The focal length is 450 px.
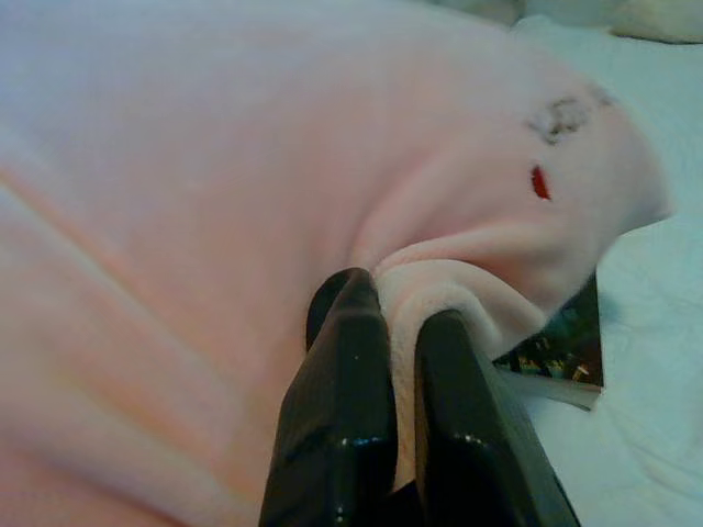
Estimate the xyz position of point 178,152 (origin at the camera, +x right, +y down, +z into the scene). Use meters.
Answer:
(-0.044, -0.027, 0.113)

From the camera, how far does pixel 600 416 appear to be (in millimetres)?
271

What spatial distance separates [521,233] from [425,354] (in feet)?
0.211

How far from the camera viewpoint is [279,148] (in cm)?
12.1

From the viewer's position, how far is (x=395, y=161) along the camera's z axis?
12.5 cm

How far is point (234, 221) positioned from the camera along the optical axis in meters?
0.110

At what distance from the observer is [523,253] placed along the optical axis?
0.120 m

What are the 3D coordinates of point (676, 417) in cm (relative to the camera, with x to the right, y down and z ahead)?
(19.2, 9.5, 26.9)

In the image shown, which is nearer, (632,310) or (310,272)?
(310,272)

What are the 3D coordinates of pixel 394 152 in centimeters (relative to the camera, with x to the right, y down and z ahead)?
(1.1, -3.0, 12.6)

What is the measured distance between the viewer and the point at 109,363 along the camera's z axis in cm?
8.5

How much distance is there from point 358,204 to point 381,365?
6.1 centimetres

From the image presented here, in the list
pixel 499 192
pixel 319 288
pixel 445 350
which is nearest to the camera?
pixel 445 350

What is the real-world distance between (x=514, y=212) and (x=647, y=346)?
0.841ft

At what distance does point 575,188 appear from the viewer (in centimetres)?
13.5

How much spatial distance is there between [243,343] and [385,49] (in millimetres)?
101

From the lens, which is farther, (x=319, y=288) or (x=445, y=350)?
(x=319, y=288)

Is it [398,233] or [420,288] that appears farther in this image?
[398,233]

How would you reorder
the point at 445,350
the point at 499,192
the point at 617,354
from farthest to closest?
the point at 617,354
the point at 499,192
the point at 445,350

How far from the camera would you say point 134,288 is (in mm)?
95

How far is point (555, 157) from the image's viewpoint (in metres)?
0.136

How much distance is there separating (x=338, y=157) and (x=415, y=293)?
0.053m

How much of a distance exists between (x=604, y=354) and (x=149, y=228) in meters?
0.308
